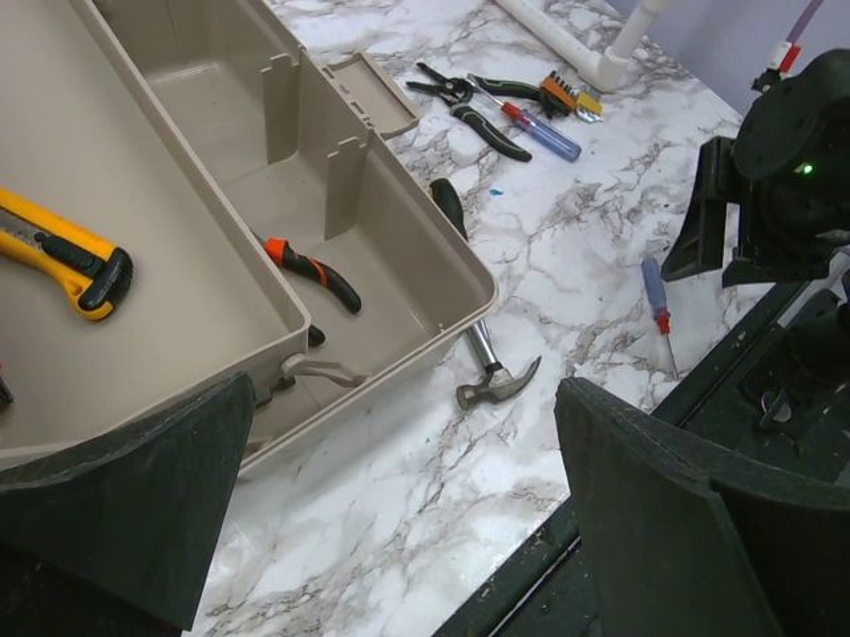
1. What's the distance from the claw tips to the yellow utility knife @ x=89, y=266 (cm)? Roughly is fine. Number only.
20
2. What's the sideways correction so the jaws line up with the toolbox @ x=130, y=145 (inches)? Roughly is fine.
left: 7
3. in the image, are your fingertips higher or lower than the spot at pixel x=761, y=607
Higher.
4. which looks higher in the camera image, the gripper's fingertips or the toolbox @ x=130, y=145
The toolbox @ x=130, y=145.
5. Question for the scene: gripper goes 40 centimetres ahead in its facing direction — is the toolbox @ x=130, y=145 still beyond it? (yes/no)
No.
